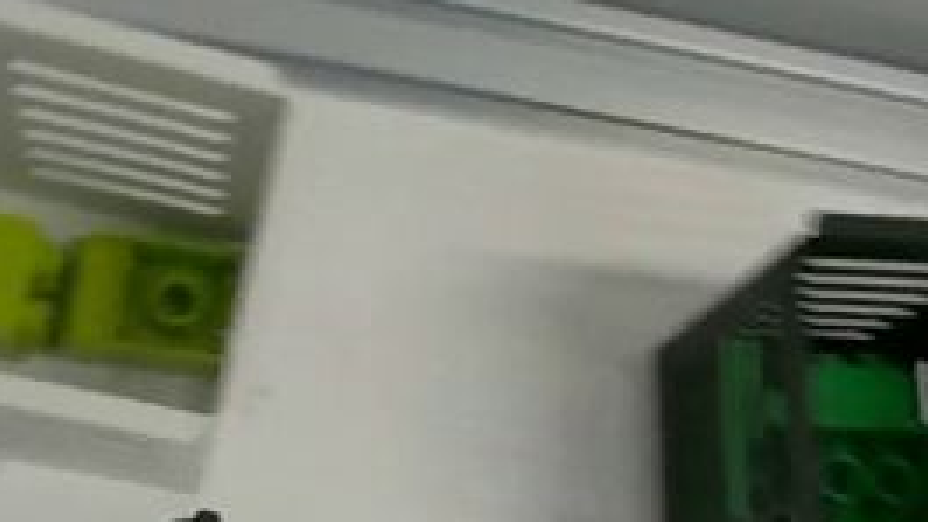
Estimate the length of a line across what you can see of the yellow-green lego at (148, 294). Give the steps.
Real size ≈ 3.5 cm
Edges: (142, 362), (154, 236)
Size in the image = √((154 − 142)² + (362 − 236)²) = 127 px
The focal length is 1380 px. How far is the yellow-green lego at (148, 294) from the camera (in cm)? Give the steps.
Depth = focal length × real size ÷ size in the image = 1380 × 3.5 ÷ 127 = 38.0 cm
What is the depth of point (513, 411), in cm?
41.1
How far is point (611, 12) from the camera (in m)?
0.469
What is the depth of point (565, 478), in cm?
41.0
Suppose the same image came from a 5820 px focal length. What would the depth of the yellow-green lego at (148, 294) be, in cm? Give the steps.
Depth = focal length × real size ÷ size in the image = 5820 × 3.5 ÷ 127 = 160.4 cm
